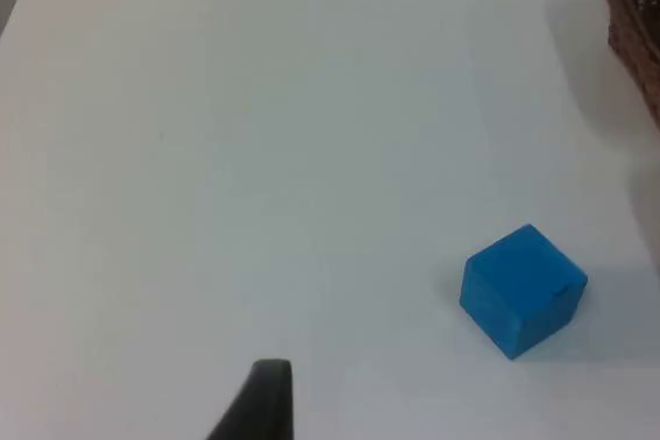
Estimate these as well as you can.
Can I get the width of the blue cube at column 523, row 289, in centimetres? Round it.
Around 7 centimetres across.
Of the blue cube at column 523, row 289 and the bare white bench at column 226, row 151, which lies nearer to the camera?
The blue cube is the nearer one.
